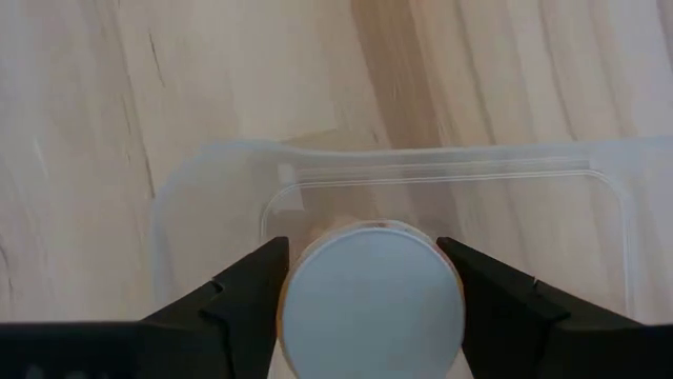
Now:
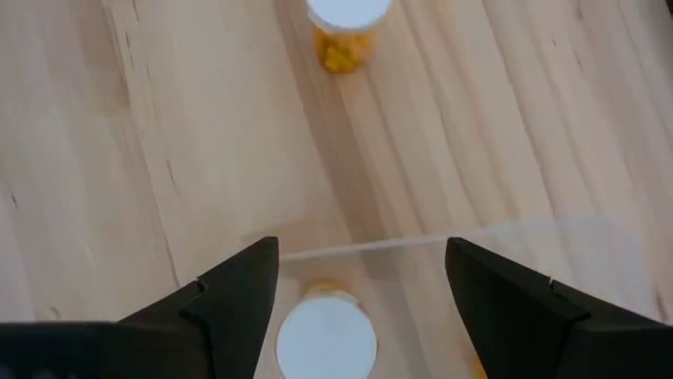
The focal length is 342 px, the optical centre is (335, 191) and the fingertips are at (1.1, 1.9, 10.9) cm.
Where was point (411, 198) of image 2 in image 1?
[482, 110]
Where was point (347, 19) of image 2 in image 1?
out of view
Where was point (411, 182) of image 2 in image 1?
[484, 89]
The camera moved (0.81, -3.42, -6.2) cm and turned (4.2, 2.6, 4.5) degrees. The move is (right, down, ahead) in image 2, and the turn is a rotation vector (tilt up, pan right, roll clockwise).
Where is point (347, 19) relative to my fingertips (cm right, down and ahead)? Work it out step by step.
In image 1: out of view, so can't triangulate
Depth by eye ≈ 16.8 cm
Right of the camera = (x − centre x) × depth ÷ focal length = (347 − 335) × 16.8 ÷ 342 = 0.6 cm
Down from the camera = (y − centre y) × depth ÷ focal length = (19 − 191) × 16.8 ÷ 342 = -8.4 cm
Offset = (right, down, depth) − fingertips = (0.6, -8.4, 16.8) − (1.1, 1.9, 10.9) = (-0.5, -10.3, 5.9) cm
Between the fingers? no
